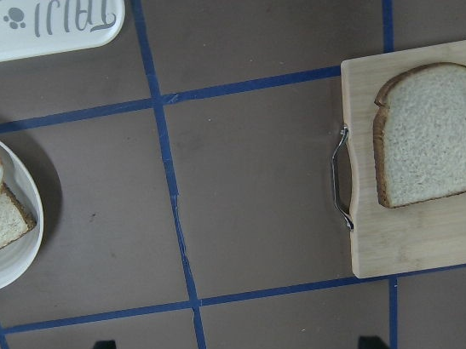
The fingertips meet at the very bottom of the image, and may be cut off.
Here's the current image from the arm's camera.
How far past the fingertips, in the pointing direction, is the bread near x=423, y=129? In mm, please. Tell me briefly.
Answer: The bread near x=423, y=129 is 244 mm ahead.
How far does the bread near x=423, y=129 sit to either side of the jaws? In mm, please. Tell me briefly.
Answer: From here, 203 mm right.
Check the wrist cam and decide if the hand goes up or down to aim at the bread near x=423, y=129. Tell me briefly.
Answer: Move the hand up.
